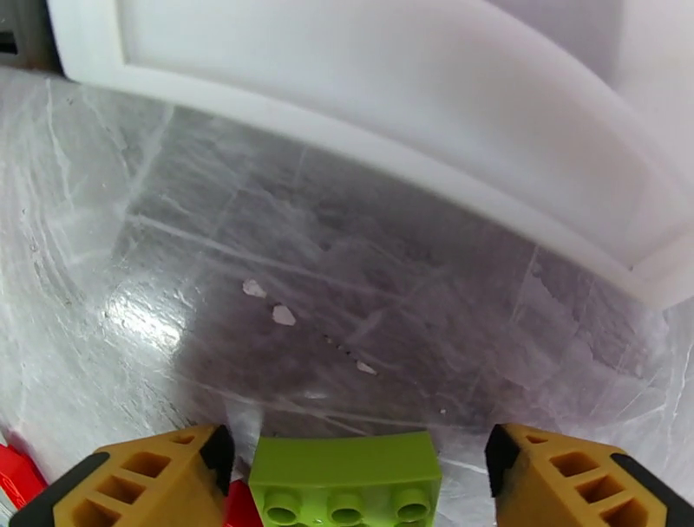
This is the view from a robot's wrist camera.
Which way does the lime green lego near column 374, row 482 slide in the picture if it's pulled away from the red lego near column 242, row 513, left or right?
right

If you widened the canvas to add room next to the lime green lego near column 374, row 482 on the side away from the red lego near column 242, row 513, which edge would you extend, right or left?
right

